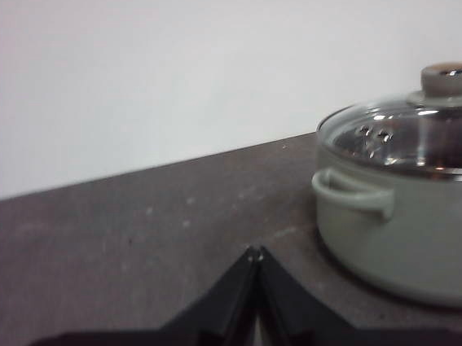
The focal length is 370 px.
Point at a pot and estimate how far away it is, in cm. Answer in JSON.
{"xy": [429, 241], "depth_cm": 28.3}
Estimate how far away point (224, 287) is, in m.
0.098
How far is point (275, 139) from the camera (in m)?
0.821
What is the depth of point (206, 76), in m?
0.704
